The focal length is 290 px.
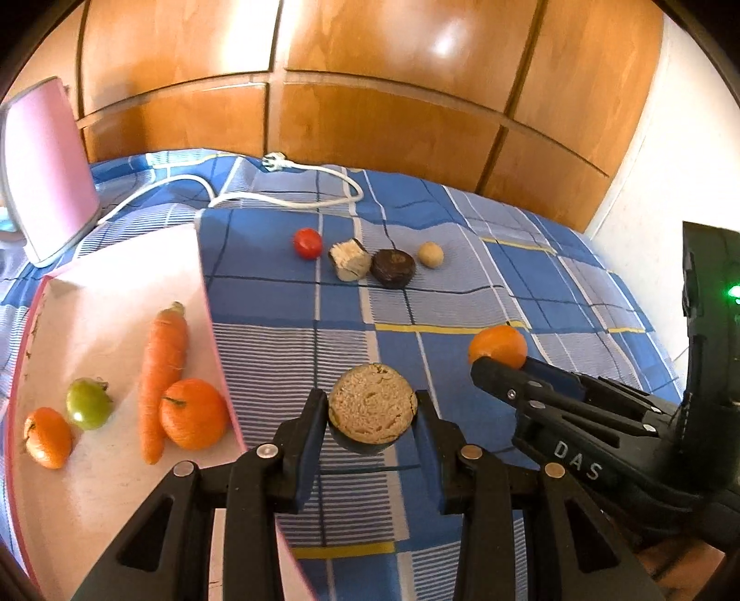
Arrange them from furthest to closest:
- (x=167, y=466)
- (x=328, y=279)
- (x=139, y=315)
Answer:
(x=328, y=279)
(x=139, y=315)
(x=167, y=466)

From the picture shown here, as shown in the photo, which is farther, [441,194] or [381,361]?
[441,194]

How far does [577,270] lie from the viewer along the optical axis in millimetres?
367

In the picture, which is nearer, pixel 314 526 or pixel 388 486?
pixel 314 526

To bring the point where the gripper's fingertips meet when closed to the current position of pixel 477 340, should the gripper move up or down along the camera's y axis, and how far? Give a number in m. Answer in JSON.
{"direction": "up", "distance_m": 0.023}

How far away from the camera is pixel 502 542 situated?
42 mm

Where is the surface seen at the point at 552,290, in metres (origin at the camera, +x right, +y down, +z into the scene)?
(0.239, -0.041, 0.309)

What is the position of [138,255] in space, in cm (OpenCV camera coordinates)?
(-21.2, -6.2, 19.5)

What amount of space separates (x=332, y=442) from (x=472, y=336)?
145 mm

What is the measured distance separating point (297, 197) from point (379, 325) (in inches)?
7.70

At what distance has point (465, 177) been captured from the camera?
449mm

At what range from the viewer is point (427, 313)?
23.9cm

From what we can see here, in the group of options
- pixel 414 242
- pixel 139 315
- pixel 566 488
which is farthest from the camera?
pixel 414 242

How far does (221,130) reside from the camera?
0.32 metres

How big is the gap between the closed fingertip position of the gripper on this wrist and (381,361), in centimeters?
6.9

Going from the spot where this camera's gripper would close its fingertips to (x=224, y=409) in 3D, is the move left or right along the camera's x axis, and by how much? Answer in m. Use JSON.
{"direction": "left", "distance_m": 0.072}

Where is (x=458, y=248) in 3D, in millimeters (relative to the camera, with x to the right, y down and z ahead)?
(101, -82, 298)

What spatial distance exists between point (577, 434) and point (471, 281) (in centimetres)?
22.1

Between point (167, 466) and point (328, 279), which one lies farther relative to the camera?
point (328, 279)

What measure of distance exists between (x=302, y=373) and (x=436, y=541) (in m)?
0.13

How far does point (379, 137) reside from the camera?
0.38 m

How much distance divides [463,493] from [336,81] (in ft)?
1.53

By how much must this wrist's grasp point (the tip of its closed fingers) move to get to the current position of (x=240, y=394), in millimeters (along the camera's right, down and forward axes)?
(-78, 10, 29)

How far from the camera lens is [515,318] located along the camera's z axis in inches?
9.79

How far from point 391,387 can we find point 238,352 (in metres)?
0.12

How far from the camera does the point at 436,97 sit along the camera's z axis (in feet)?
1.08

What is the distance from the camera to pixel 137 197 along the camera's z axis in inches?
10.61
